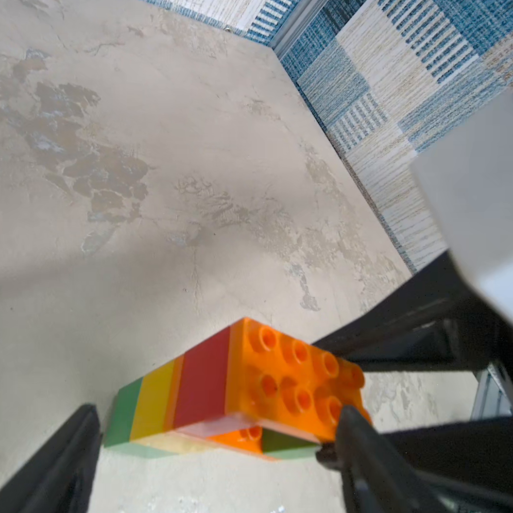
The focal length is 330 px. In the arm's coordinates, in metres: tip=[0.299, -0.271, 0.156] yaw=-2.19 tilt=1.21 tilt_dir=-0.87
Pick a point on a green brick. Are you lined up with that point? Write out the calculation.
Green brick: pixel (282, 445)
Where the gripper would land, going straight down: (86, 466)
Error right in the image ~ 0.053 m
Error up in the image ~ 0.002 m
Image right, in the arm's axes = (cos(yaw), sin(yaw)) = (cos(-2.19), sin(-2.19)) = (-0.580, -0.814)
Image up, in the arm's axes = (-sin(yaw), cos(yaw)) = (0.814, -0.580)
Move = error right * image right + error up * image up = 0.053 * (-0.580, -0.814) + 0.002 * (0.814, -0.580) = (-0.029, -0.044) m
New position = tip + move = (0.299, -0.271) + (-0.029, -0.044) = (0.270, -0.315) m
Length of the move = sqrt((-0.029)**2 + (-0.044)**2) = 0.053 m
Lined up (within 0.02 m)? 0.053 >= 0.02, so no
